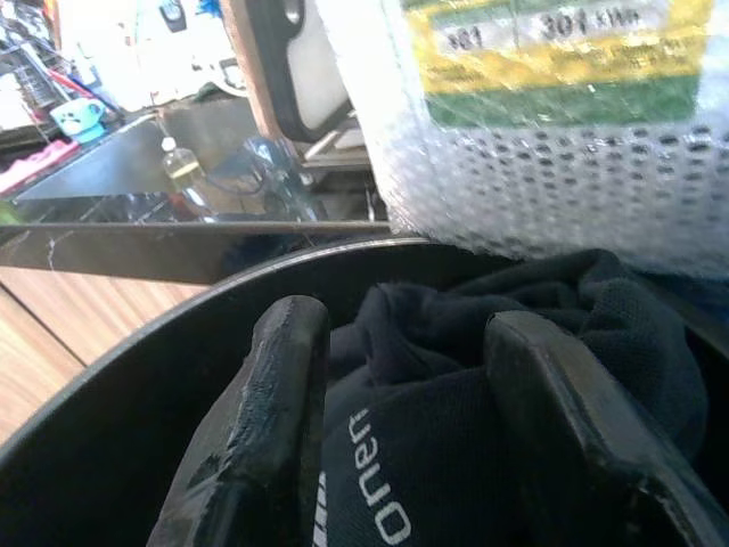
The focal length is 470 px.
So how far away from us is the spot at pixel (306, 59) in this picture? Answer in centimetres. 32.8 cm.
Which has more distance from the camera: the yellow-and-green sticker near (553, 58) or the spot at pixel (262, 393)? The yellow-and-green sticker near (553, 58).
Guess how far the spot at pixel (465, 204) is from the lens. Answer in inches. 8.0 in.
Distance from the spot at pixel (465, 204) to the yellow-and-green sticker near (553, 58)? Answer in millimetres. 74 mm.
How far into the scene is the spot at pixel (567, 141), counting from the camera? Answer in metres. 0.158 m.
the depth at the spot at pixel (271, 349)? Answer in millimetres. 75 mm.
